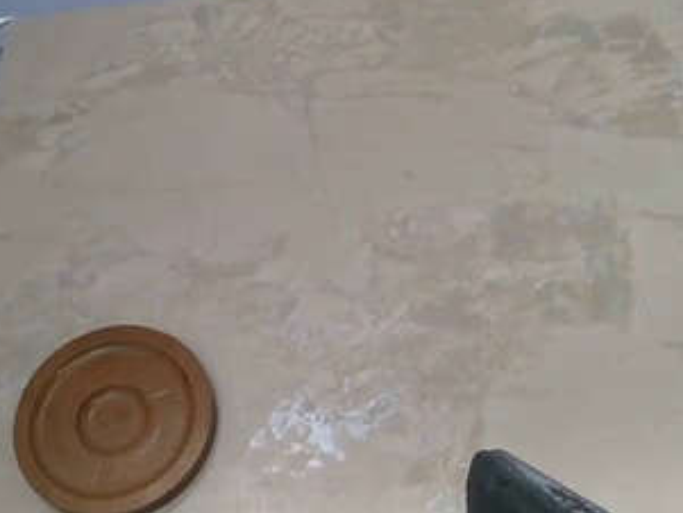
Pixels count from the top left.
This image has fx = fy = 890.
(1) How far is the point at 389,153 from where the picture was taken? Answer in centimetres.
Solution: 54.9 centimetres
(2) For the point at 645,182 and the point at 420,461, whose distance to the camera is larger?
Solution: The point at 645,182
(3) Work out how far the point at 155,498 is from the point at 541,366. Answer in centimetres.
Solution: 20.7 centimetres
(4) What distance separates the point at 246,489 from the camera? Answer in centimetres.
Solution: 43.6 centimetres
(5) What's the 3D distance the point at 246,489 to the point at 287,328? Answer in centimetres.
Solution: 9.4 centimetres
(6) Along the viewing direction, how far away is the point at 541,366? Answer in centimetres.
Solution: 46.2 centimetres
